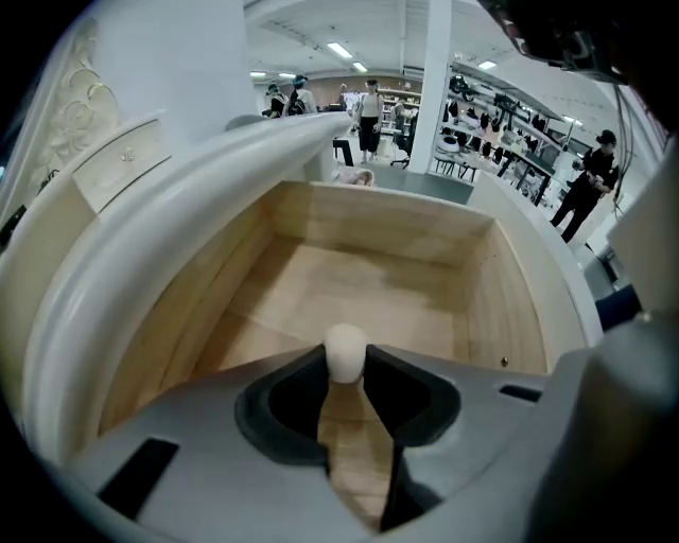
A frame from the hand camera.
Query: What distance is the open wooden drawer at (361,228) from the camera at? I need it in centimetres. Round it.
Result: About 18 cm.
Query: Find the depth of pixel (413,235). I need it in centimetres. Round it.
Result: About 17 cm.
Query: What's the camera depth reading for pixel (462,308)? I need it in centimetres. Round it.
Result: About 15 cm.
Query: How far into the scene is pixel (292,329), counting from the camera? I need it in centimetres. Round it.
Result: About 14 cm.
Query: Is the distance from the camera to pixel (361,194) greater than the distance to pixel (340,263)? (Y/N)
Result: N.
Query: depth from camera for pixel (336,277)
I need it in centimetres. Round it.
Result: About 18 cm.
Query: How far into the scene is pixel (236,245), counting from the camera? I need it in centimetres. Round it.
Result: About 16 cm.
